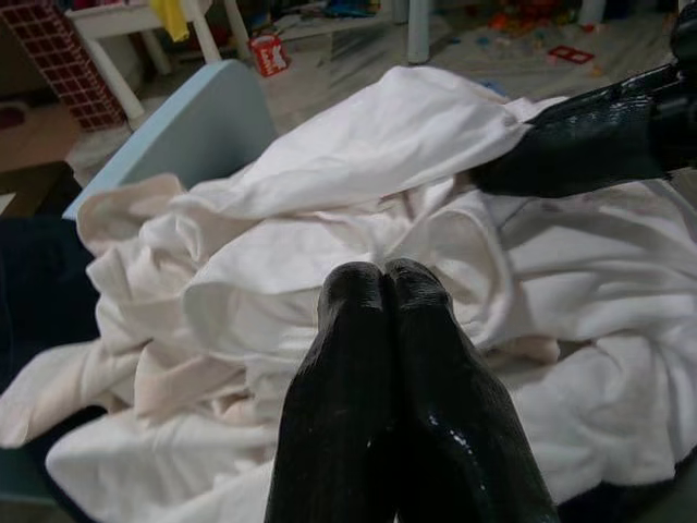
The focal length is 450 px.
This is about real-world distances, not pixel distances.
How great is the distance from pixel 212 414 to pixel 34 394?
78mm

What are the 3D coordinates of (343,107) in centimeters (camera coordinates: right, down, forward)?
(-0.5, -8.6, 24.4)

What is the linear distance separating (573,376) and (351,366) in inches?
5.65

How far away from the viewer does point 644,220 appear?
199 millimetres

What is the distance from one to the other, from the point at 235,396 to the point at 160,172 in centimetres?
19.7

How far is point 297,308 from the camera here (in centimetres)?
17.9

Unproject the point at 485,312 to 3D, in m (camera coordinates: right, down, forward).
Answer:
(0.052, 0.019, 0.172)

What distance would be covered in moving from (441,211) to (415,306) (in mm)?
106

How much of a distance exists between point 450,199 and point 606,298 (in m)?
0.079

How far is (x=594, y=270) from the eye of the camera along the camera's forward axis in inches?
7.42

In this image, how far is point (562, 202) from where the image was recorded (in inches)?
7.86

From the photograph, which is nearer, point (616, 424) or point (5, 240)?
point (616, 424)

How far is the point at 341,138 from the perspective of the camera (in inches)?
8.85

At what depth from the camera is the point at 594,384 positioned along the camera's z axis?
6.71 inches

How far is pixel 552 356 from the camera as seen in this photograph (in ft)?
0.597

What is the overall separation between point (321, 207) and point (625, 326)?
13.7 centimetres

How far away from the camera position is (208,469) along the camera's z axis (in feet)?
0.616

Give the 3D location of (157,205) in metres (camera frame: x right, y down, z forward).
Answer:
(-0.108, -0.032, 0.244)

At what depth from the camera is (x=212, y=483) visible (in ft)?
0.625
